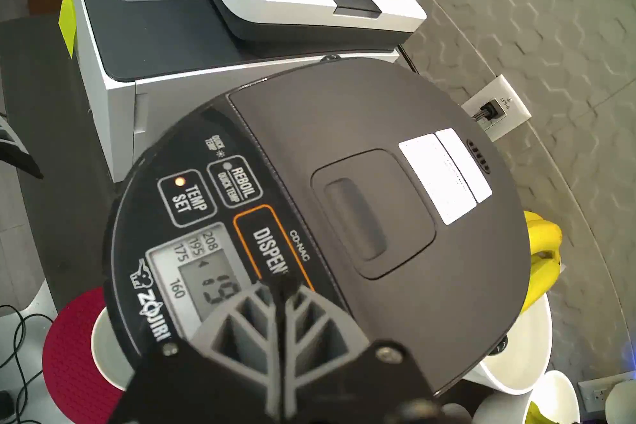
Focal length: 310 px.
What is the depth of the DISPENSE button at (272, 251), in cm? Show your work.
True size: about 1.9 cm
Edges: (251, 262), (291, 243)
Apparent size = sqrt((291 - 251)^2 + (262 - 243)^2) = 44 px
Distance = focal length * true size / apparent size = 310 * 1.9 / 44 = 13.4 cm
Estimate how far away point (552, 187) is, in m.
0.39
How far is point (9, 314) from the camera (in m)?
0.88
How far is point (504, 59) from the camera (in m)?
0.40
